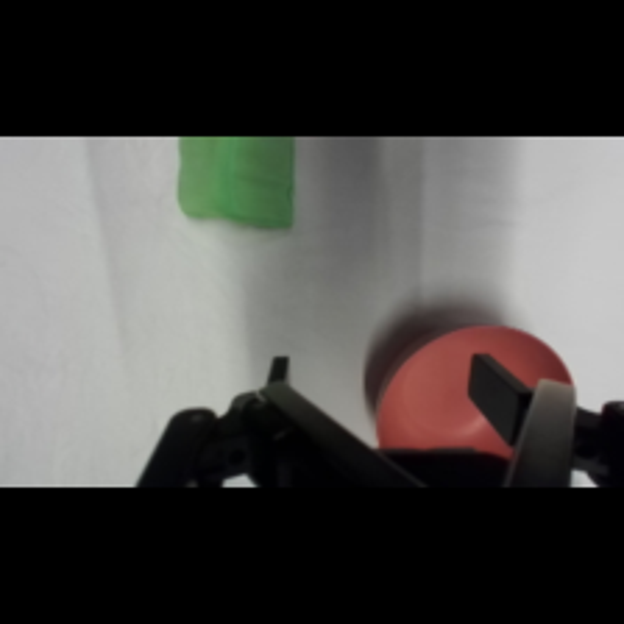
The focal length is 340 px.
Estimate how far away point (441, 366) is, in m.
0.34
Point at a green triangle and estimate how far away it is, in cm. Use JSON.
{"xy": [238, 182], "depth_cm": 27.0}
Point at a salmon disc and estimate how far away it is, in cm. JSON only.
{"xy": [447, 383], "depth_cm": 34.3}
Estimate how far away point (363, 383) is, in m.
0.35
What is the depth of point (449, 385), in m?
0.34
